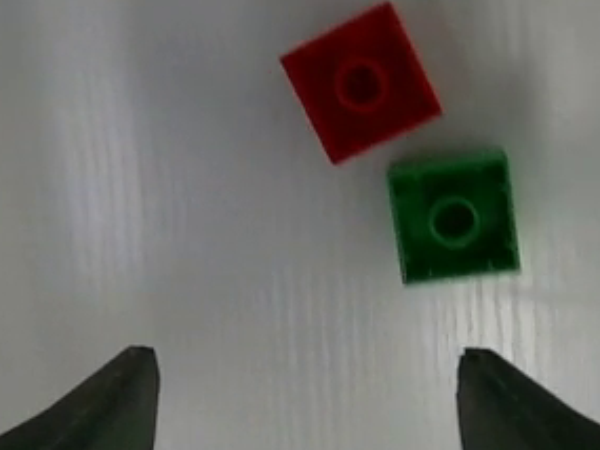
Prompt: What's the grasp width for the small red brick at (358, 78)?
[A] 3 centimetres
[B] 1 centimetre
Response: A

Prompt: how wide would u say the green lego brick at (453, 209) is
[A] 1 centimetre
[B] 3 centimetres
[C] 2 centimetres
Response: B

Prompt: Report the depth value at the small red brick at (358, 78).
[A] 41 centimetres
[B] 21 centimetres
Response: B

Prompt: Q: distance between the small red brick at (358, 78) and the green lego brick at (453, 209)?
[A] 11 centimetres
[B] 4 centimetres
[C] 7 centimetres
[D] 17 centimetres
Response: B

